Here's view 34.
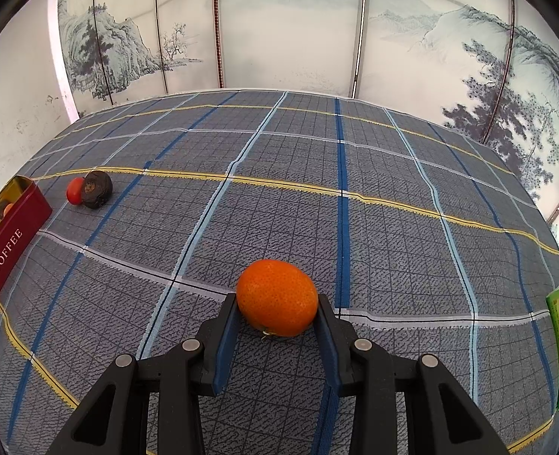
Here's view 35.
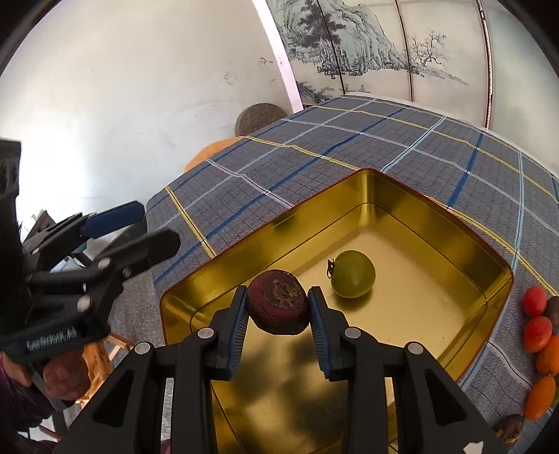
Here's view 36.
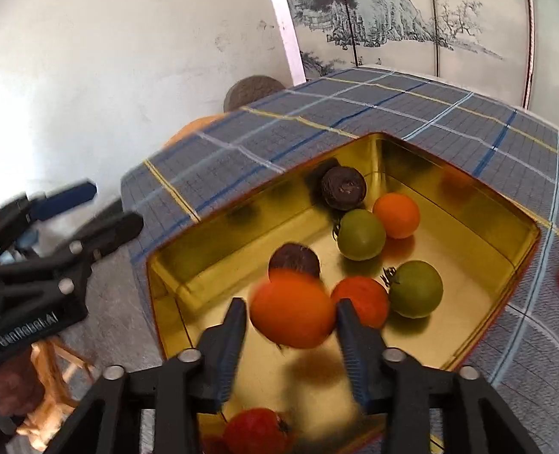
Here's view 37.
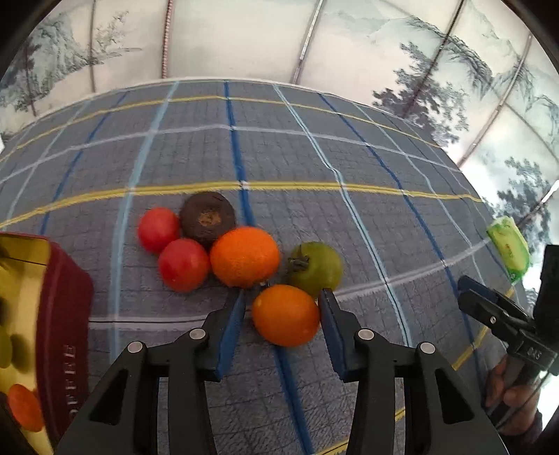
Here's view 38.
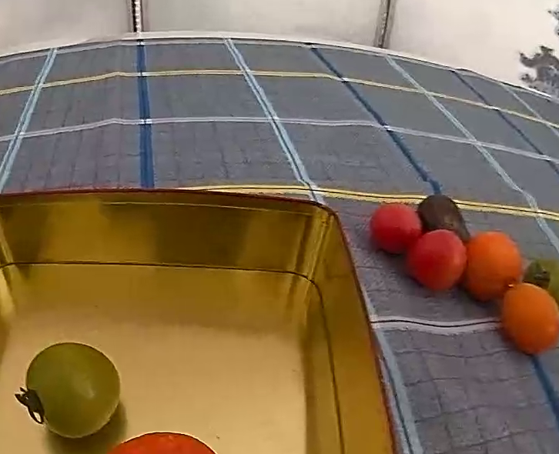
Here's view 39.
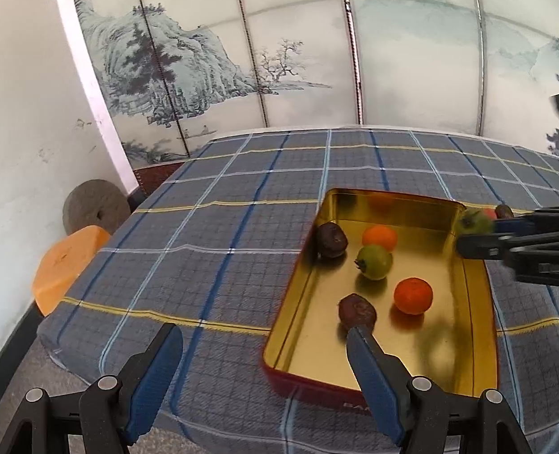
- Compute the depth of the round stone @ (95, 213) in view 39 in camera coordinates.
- About 135.5 centimetres
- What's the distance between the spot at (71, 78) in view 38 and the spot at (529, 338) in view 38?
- About 44.2 centimetres
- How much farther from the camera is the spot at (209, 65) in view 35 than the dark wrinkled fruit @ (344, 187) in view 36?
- 87.6 centimetres
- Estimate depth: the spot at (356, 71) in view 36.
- About 55.9 centimetres
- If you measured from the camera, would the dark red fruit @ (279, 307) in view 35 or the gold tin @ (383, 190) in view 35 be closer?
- The dark red fruit
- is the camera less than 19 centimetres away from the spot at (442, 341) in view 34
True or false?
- True
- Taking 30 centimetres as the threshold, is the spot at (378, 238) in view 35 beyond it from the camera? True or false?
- False
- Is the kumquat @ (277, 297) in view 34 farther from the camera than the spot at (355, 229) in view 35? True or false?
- False
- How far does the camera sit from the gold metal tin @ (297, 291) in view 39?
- About 24.4 centimetres
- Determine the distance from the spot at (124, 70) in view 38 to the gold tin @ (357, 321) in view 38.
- About 38.5 centimetres
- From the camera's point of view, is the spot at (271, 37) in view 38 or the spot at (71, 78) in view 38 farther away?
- The spot at (271, 37) in view 38
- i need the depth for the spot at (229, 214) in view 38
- About 21.9 centimetres
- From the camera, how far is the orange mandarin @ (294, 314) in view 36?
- About 9.5 centimetres
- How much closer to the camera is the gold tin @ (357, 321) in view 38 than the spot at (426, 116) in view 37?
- 50.7 centimetres
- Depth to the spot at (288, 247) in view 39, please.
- About 33.2 centimetres
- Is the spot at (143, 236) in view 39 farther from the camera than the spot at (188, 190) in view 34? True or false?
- True
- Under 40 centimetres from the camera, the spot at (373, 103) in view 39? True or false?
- False
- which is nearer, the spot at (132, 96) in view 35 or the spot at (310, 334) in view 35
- The spot at (310, 334) in view 35
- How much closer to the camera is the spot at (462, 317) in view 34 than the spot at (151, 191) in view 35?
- 130.2 centimetres
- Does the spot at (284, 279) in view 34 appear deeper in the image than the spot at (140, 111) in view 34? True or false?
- False
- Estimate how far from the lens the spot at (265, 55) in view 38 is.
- About 52.9 centimetres
